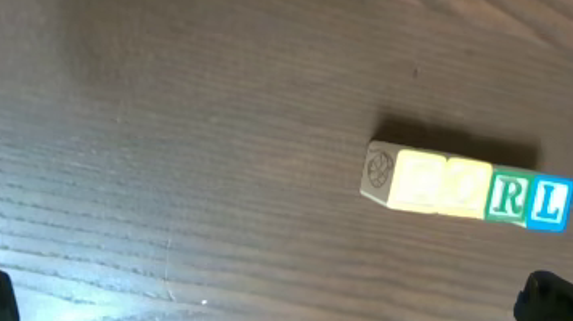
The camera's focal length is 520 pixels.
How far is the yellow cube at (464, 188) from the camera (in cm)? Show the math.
Actual size ≈ 3.0 cm
Edges: (459, 215), (471, 159)
Size in the image = √((471 − 459)² + (215 − 159)²) = 57 px
Depth = focal length × actual size / size in the image = 520 × 3.0 / 57 = 27.4 cm
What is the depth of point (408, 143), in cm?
29.4
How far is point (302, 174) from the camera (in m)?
0.276
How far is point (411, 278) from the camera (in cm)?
30.4
